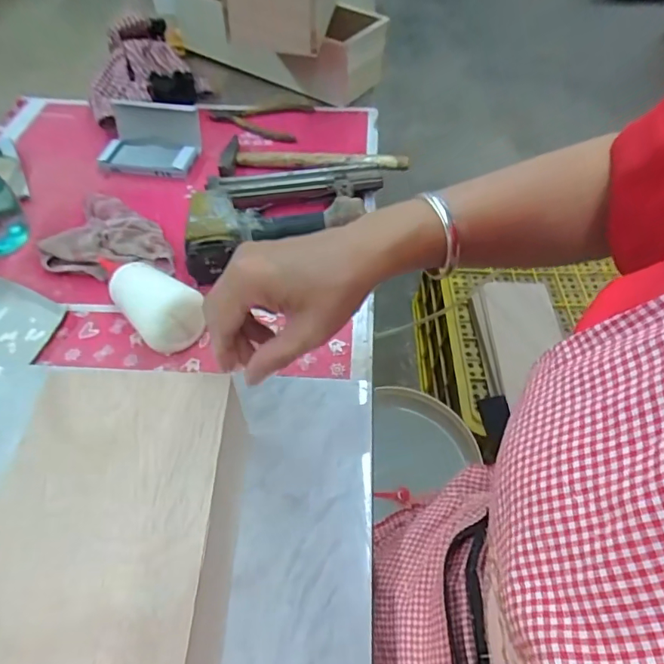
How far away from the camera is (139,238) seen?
1.827 ft

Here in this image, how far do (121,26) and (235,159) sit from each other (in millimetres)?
363

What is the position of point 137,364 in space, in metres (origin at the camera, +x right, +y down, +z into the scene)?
(-0.186, 0.031, 0.464)

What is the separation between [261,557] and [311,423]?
11.2cm

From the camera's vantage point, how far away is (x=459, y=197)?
33.4 centimetres

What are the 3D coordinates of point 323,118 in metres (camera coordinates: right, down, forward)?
(-0.013, -0.327, 0.744)

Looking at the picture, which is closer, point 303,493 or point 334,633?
point 334,633

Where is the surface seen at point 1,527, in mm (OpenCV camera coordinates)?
(-185, 109, 271)

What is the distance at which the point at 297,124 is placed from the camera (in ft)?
2.417

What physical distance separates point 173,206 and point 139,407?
368mm

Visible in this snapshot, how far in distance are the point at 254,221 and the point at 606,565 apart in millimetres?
440

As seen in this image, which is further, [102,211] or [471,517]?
[102,211]

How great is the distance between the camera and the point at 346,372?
45.2cm

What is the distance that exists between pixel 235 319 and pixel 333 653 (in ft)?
0.739

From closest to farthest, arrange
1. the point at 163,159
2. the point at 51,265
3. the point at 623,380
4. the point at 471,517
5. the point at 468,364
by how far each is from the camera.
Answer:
the point at 623,380 → the point at 471,517 → the point at 51,265 → the point at 163,159 → the point at 468,364

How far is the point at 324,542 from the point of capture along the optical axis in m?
0.354

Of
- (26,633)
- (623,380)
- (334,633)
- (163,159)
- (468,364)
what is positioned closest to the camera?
(623,380)

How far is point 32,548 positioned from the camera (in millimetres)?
265

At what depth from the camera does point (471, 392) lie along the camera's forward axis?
34.49 inches

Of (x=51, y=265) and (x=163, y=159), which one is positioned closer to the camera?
(x=51, y=265)

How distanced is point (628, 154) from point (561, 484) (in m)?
0.226

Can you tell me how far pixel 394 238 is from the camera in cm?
30.8

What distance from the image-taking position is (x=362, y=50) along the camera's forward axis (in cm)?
72.5
